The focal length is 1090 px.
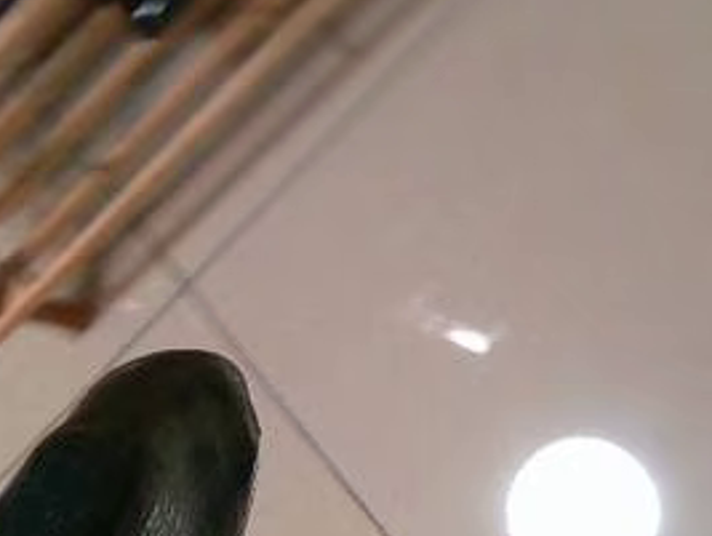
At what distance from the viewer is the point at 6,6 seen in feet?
1.96

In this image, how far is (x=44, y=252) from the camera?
806 millimetres

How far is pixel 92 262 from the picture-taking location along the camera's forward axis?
0.85 metres

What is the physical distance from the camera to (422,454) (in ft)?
2.39

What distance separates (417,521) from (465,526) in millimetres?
34

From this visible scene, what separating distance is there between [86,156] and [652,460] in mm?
444

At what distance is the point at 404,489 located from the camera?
2.395 ft

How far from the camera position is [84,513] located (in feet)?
0.23

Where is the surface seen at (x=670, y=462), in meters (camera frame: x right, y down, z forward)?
(0.198, 0.123, 0.660)

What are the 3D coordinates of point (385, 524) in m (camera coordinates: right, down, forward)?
(0.021, 0.175, 0.732)

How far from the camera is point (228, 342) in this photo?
797 millimetres

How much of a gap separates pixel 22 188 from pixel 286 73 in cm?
20.2

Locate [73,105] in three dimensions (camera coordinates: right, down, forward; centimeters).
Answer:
(-19.6, -11.3, 78.2)

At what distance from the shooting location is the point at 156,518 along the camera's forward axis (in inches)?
2.92

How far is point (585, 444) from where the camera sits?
67.9 cm

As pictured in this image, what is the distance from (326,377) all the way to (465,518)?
14.0cm
